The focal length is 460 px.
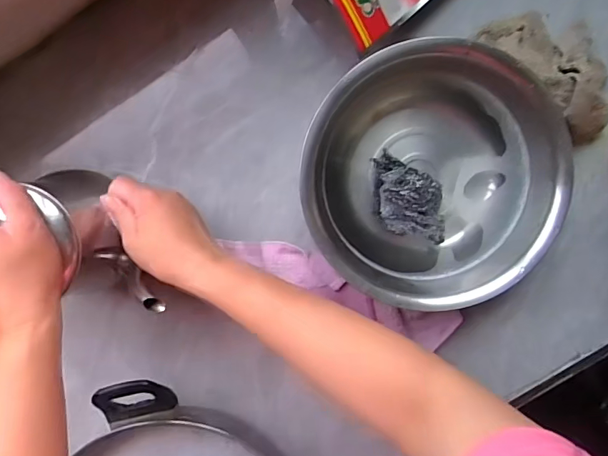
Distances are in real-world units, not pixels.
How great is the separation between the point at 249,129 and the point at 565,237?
35.1 cm

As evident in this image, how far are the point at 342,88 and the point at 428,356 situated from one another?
231 millimetres

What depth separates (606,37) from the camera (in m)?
0.47

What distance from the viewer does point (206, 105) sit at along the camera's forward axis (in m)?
0.48

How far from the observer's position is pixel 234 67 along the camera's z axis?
47.6cm

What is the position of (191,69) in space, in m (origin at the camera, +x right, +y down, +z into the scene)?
(-0.114, -0.161, 0.476)

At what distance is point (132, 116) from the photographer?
1.591 ft

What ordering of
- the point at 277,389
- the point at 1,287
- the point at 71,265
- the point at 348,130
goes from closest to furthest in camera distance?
the point at 1,287
the point at 71,265
the point at 348,130
the point at 277,389

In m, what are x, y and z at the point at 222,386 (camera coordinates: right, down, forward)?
(-0.092, 0.179, 0.526)

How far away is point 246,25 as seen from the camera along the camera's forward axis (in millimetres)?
470

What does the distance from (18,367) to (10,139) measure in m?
0.28

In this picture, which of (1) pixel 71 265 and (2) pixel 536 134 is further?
(2) pixel 536 134

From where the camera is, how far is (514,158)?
0.45 meters

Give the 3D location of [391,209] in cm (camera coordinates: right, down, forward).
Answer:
(8.4, -1.7, 44.3)

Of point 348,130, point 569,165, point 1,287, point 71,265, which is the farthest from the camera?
point 348,130

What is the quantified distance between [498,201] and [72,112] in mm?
440

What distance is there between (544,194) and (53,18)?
490 millimetres

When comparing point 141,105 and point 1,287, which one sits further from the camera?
point 141,105

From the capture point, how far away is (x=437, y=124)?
1.552 feet

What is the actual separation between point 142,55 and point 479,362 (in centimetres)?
47.8

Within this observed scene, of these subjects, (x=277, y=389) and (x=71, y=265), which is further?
(x=277, y=389)

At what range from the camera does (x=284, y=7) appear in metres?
0.47

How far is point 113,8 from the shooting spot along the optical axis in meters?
0.47
